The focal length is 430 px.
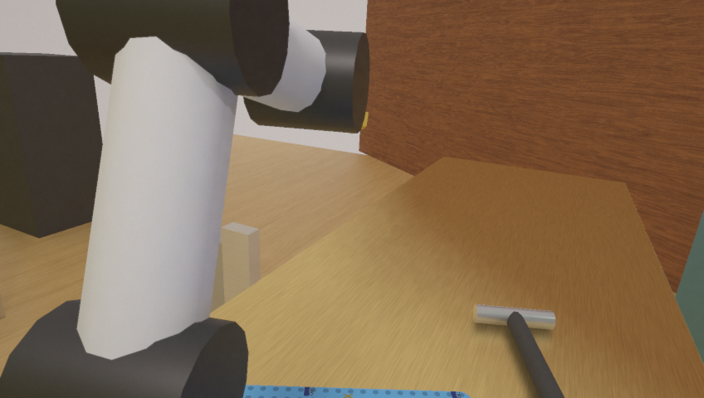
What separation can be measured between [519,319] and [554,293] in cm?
16.5

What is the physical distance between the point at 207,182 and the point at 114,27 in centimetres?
8.7

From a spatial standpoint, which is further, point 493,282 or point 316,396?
point 493,282

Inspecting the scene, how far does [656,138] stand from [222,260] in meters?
2.292

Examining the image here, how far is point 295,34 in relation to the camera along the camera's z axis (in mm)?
293

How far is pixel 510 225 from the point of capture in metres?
1.030

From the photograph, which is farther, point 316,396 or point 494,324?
point 494,324

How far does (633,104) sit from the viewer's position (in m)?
2.394

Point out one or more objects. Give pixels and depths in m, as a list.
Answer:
- hammer [525, 341]: 0.560 m

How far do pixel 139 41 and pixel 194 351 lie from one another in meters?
0.154

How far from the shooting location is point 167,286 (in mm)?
213

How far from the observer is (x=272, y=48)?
25.3cm

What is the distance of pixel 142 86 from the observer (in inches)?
8.29

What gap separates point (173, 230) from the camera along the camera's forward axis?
21.4cm

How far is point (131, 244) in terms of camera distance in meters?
0.207

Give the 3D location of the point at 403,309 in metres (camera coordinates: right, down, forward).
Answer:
(0.078, 0.169, 0.659)

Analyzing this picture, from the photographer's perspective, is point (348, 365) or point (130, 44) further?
point (348, 365)

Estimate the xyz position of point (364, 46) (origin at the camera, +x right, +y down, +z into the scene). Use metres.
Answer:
(0.011, -0.130, 0.366)
